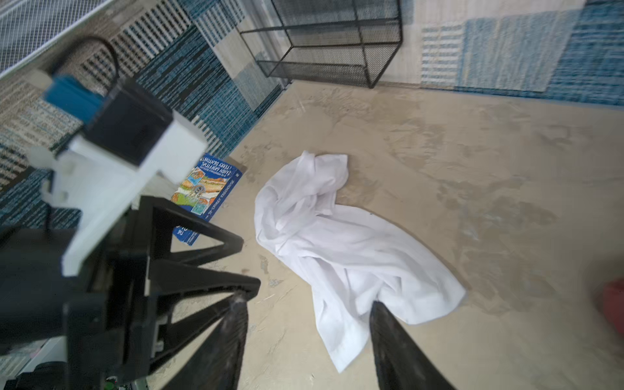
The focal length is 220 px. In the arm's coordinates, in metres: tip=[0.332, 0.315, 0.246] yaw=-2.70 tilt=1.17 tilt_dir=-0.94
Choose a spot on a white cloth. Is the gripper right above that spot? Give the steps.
White cloth: at (360, 262)
Going straight down, the gripper lands at: (380, 353)
Error right in the image: about -0.004 m
Error up in the image: about 0.097 m
Image right, in the arm's axes = (cos(yaw), sin(yaw)) = (cos(-2.70), sin(-2.70)) = (-0.904, -0.427)
Image up, in the arm's axes = (-sin(yaw), cos(yaw)) = (0.427, -0.904)
Move = error right * image right + error up * image up = -0.004 * (-0.904, -0.427) + 0.097 * (0.427, -0.904) = (0.045, -0.086) m
Goal = tip + move = (0.332, 0.315) + (0.045, -0.086) = (0.377, 0.229) m
Distance to move = sqrt(0.045^2 + (-0.086)^2) = 0.097 m
Lined up (within 0.02 m)? 0.097 >= 0.02, so no
